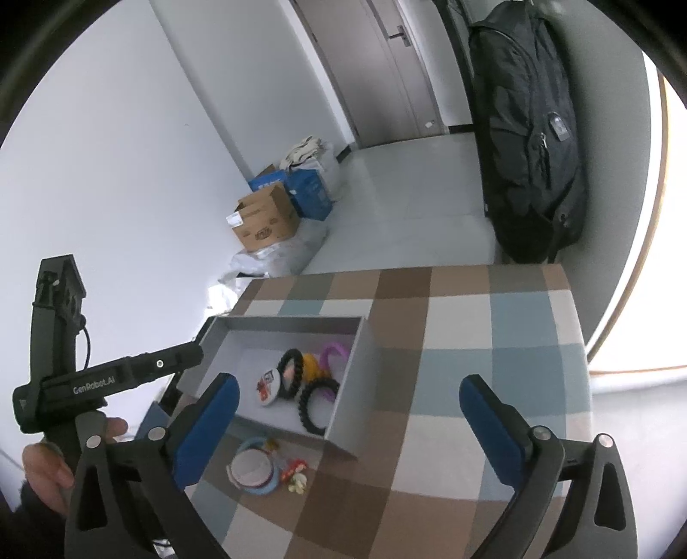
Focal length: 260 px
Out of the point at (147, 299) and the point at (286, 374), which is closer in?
the point at (286, 374)
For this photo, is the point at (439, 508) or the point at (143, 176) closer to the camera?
the point at (439, 508)
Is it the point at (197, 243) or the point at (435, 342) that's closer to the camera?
the point at (435, 342)
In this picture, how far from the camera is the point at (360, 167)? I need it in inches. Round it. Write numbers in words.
seventy-five inches
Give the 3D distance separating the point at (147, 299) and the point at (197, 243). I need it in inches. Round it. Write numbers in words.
thirteen inches
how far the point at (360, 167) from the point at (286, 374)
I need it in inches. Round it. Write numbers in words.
seventy-nine inches
